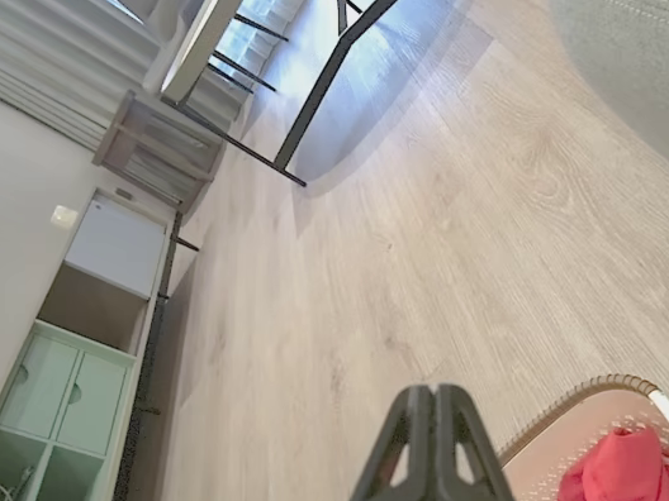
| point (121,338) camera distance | 101in |
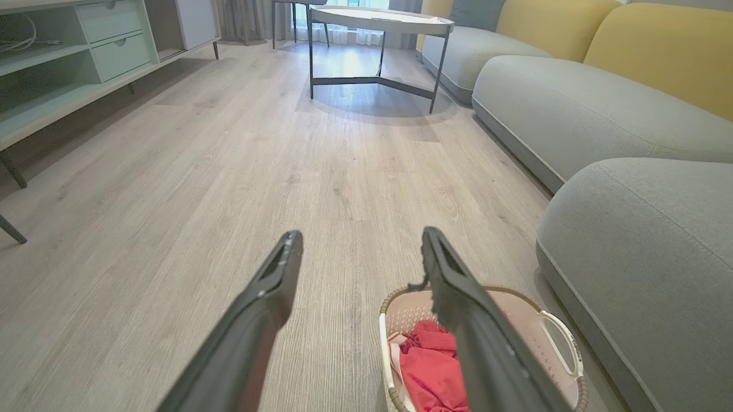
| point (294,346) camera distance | 24in |
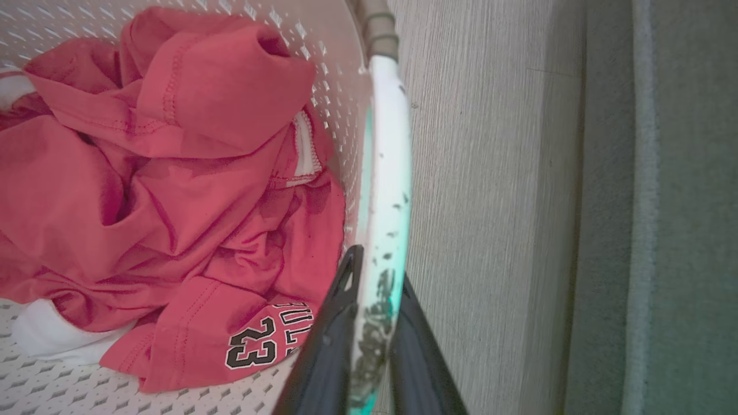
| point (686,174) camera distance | 4in |
